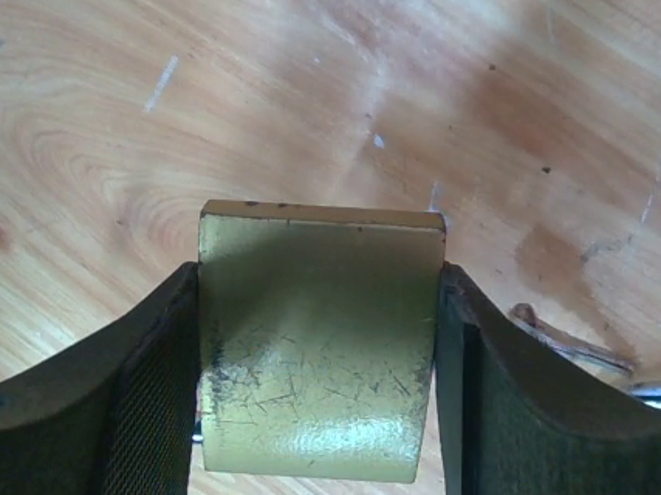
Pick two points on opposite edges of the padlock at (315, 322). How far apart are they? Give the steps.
Actual span ≈ 6.0 cm
Endpoints: (306, 476), (323, 207)
Span in the image = √((323 - 306)² + (476 - 207)²) = 270 px
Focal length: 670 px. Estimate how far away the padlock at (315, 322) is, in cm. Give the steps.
Depth = focal length · actual span / span in the image = 670 · 6.0 / 270 = 14.9 cm
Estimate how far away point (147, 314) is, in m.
0.110
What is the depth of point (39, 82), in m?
0.221
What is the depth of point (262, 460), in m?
0.146
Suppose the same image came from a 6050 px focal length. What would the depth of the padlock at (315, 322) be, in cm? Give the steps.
Depth = focal length · actual span / span in the image = 6050 · 6.0 / 270 = 134.4 cm
